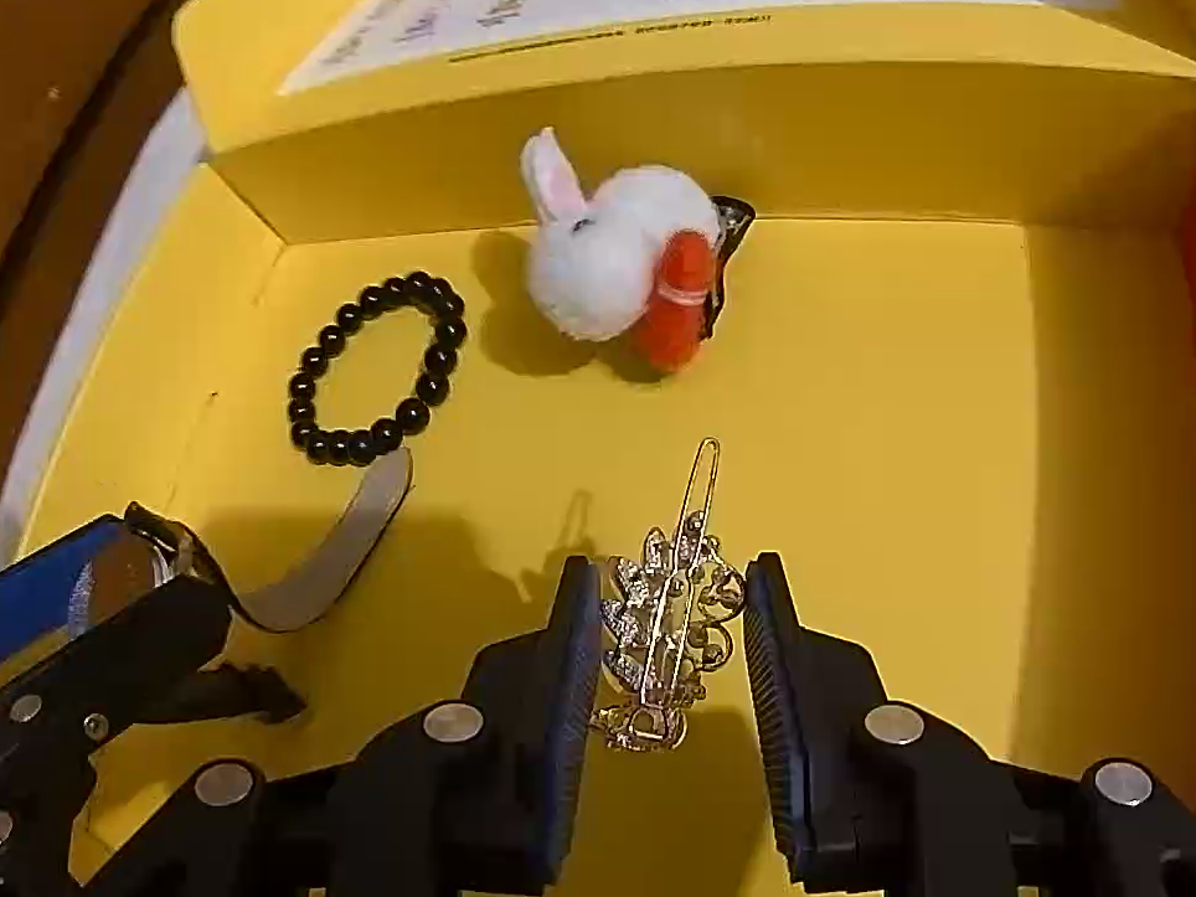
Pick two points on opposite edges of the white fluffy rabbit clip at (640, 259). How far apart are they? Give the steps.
Real size ≈ 4.1 cm
Opposite edges: (539, 226), (712, 283)
Size in the image = √((712 - 539)² + (283 - 226)²) = 182 px
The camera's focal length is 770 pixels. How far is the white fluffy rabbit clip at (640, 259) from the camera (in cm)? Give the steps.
Depth = focal length · real size / size in the image = 770 · 4.1 / 182 = 17.3 cm
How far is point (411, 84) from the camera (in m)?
0.208
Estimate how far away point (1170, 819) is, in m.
0.056
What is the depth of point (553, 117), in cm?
19.3
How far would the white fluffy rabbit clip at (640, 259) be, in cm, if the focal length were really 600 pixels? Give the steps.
Depth = focal length · real size / size in the image = 600 · 4.1 / 182 = 13.5 cm
